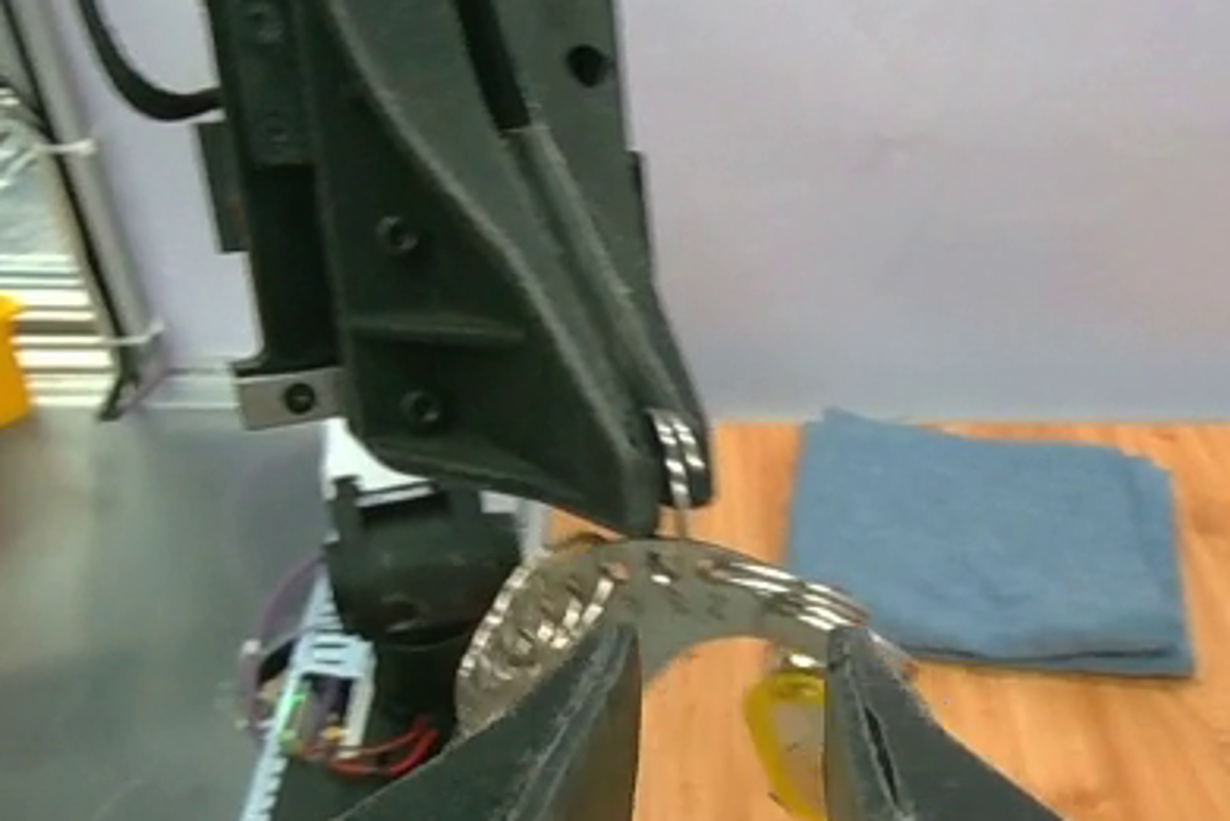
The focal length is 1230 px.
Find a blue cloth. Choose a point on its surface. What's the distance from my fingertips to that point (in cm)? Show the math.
Where the fingertips would meet: at (729, 656), depth ≈ 14.9 cm
Blue cloth: at (1014, 552), depth ≈ 74.6 cm
Forward = object depth - fingertip depth = 74.6 - 14.9 = 59.7 cm
Right of the fingertips ≈ 14.7 cm
Down from the fingertips ≈ 1.5 cm
Total distance = √(forward² + right² + down²) = √(59.7² + 14.7² + 1.5²) = 61.5 cm
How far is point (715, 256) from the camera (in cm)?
84.6
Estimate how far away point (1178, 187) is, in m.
0.832
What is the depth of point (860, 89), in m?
0.777
